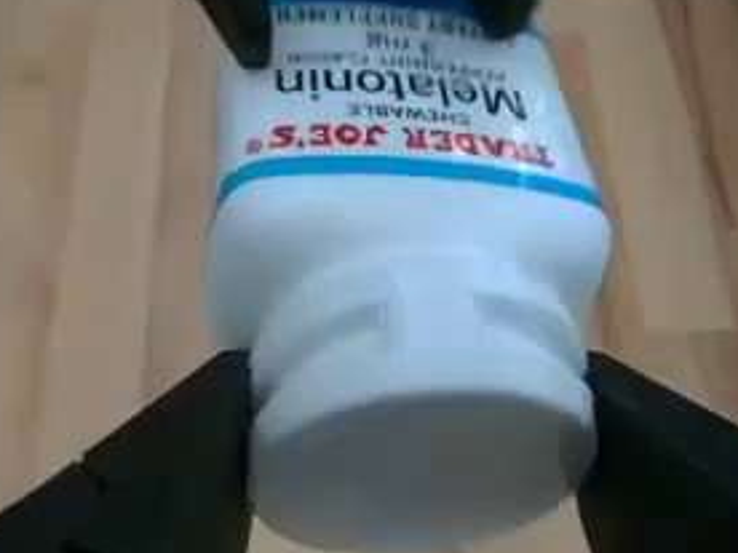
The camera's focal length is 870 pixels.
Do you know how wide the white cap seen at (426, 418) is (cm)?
3.4 cm

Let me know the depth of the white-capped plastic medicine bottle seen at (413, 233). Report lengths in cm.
9.3 cm

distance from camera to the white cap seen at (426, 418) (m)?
0.083 m

